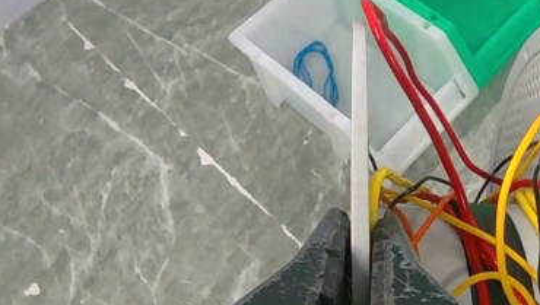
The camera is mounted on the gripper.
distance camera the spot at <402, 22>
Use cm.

52.6cm, roughly.

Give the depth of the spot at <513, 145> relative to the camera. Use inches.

Maybe 8.6in.

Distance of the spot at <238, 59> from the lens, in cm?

Around 63.8cm.

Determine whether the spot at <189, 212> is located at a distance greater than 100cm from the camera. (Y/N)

N.

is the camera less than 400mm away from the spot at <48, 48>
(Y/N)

N.

